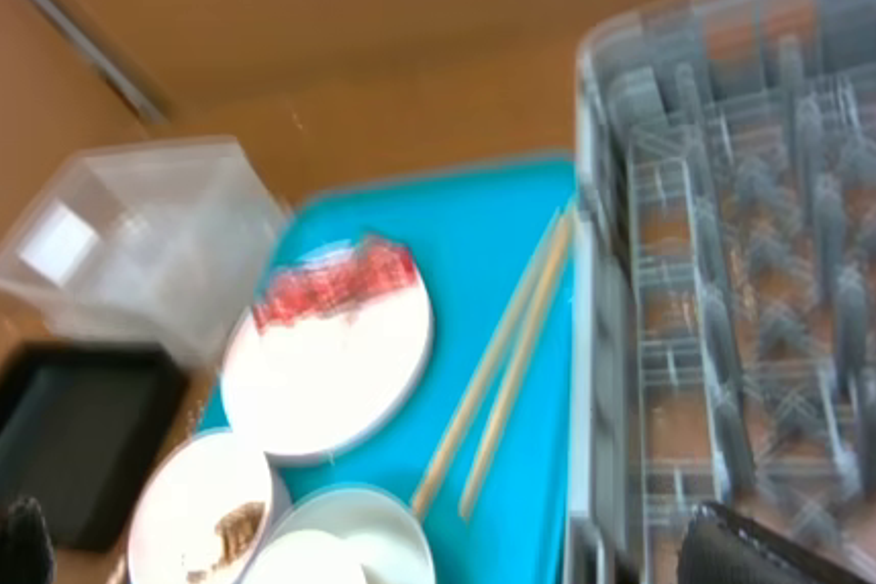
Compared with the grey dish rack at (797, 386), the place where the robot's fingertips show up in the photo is lower.
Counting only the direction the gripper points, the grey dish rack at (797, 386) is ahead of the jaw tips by 215 mm.
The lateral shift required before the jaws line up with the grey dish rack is 221 mm right.
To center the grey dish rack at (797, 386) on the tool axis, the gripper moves 221 mm right and 111 mm down.
